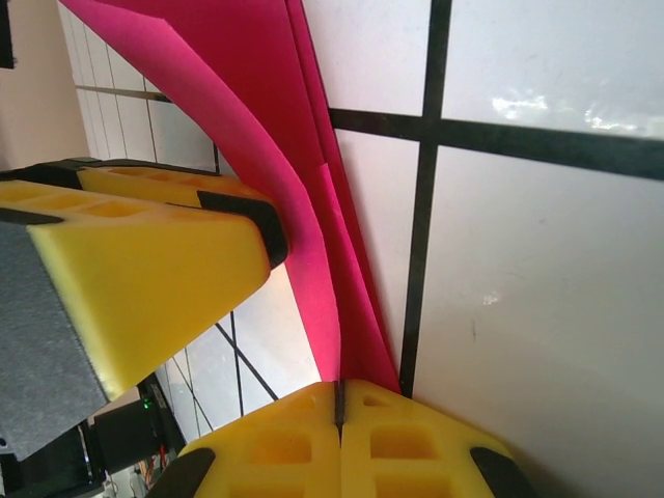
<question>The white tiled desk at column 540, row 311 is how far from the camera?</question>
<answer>0.056 m</answer>
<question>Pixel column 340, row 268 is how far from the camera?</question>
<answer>0.085 m</answer>
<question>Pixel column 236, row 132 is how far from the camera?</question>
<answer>0.093 m</answer>
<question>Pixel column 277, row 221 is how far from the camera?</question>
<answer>0.100 m</answer>
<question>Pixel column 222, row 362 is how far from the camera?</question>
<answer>0.204 m</answer>
